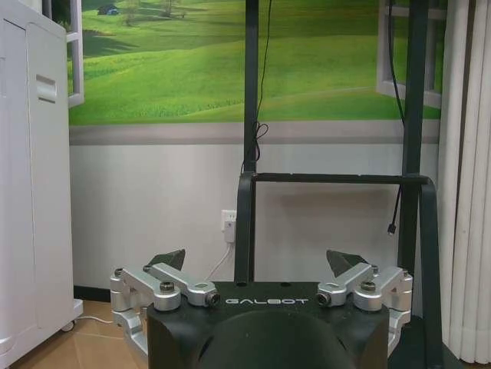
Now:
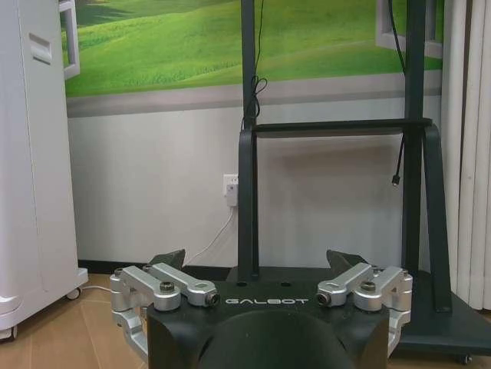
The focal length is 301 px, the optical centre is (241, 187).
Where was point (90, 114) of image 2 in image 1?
[92, 142]
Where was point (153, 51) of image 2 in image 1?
[157, 85]
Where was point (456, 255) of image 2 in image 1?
[449, 307]
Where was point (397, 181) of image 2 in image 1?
[392, 231]
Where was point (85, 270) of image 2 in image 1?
[80, 301]
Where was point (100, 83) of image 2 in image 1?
[104, 113]
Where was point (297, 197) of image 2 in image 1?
[294, 236]
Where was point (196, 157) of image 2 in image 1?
[195, 191]
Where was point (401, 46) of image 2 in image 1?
[401, 94]
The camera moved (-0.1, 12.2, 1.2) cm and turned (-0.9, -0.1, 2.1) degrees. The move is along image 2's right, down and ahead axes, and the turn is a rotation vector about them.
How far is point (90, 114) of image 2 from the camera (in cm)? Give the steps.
In image 1: (92, 142)
Lens distortion: small
Corrected for the turn = (92, 142) rotated by (0.9, 0.1, -2.1) degrees = (91, 143)
Parallax in y = 143 - 114 = 29 px
Pixels from centre = 143 - 187 = -44 px
Depth = (focal length · move down - pixels from centre · move ahead) / parallax = (301 · 12.2 - (-44) · 1.2) / 29 = (3672.2 - (-52.8)) / 29 = 3725 / 29 = 128.4 cm
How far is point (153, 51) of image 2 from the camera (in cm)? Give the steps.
In image 1: (157, 85)
Lens distortion: small
Corrected for the turn = (157, 85) rotated by (0.9, 0.1, -2.1) degrees = (153, 83)
Parallax in y = 83 - 51 = 32 px
Pixels from centre = 83 - 187 = -104 px
Depth = (focal length · move down - pixels from centre · move ahead) / parallax = (301 · 12.2 - (-104) · 1.2) / 32 = (3672.2 - (-124.8)) / 32 = 3797 / 32 = 118.7 cm
